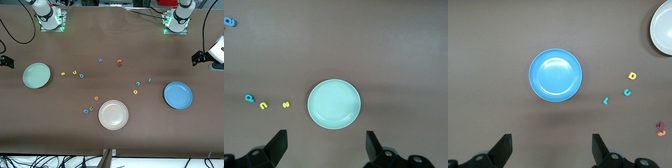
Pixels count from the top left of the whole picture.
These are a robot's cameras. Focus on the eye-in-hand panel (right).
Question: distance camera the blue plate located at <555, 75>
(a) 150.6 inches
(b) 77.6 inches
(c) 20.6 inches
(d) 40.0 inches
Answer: c

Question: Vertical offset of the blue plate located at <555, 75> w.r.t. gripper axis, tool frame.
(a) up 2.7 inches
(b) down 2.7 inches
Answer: a

